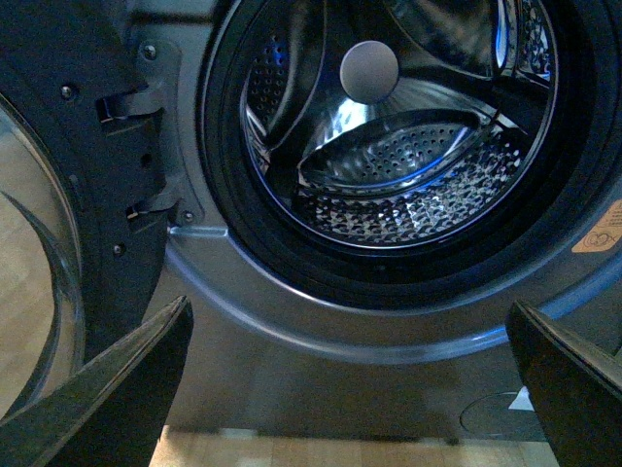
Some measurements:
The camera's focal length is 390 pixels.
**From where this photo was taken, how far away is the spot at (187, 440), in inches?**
In this image, the depth of the spot at (187, 440) is roughly 23.6 inches.

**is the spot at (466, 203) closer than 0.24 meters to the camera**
no

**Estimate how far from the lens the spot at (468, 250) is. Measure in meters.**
The spot at (468, 250) appears at a camera distance of 0.450 meters.

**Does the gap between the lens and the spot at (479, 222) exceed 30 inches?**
no

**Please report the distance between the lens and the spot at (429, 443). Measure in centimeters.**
The distance between the lens and the spot at (429, 443) is 59.1 centimeters.

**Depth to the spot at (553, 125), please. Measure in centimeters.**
Seen from the camera, the spot at (553, 125) lies at a depth of 38.2 centimeters.

